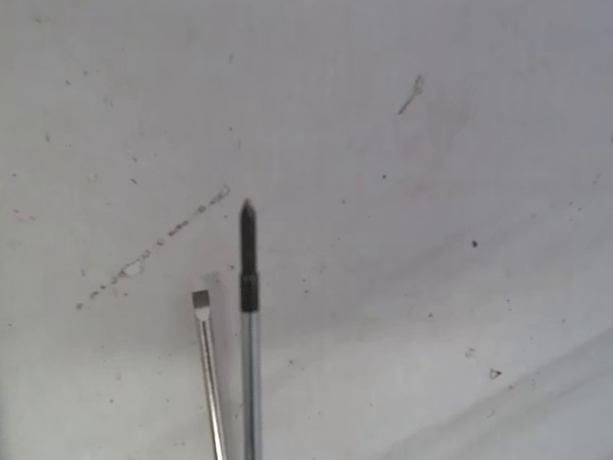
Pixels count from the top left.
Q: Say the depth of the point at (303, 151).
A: Measured from the camera, the point at (303, 151) is 156 millimeters away.
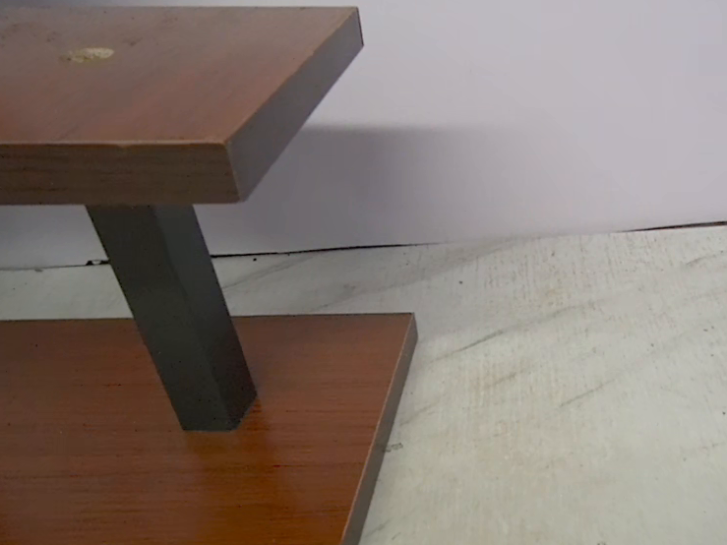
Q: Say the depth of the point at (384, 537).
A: Measured from the camera, the point at (384, 537) is 272 millimeters away.
